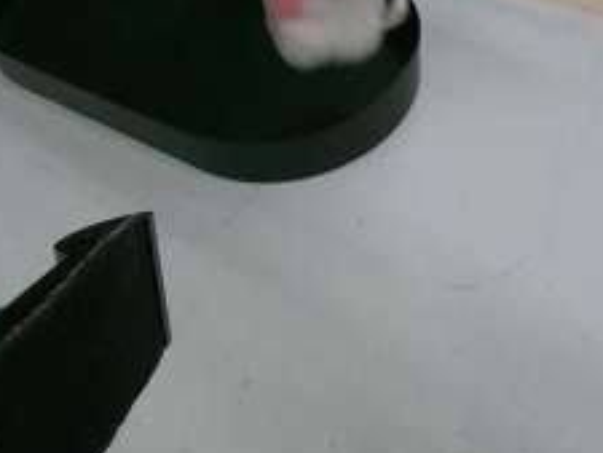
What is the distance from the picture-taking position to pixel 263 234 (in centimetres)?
27.7

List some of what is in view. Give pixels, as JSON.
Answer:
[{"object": "tray", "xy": [213, 132]}]

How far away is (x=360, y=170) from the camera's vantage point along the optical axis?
11.34 inches

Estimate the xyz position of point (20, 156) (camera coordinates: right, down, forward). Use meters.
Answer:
(-0.150, -0.038, 0.335)

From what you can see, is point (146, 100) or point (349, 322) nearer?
point (349, 322)

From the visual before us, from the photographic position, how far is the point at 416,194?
27.4 centimetres

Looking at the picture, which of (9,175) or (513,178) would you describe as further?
(9,175)

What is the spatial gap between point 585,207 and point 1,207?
11.33 inches

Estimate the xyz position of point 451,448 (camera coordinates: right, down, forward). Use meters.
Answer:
(0.055, 0.081, 0.209)

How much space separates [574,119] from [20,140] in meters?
0.300

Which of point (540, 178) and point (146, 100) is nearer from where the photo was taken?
point (540, 178)

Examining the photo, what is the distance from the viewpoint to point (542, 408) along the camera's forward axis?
210mm

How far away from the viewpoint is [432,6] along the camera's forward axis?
13.75 inches

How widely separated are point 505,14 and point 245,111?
16.5cm

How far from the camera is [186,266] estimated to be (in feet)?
0.903

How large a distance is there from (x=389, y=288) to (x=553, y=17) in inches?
7.94

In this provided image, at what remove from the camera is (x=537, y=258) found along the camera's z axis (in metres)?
0.243

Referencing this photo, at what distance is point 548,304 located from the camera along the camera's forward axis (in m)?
0.232
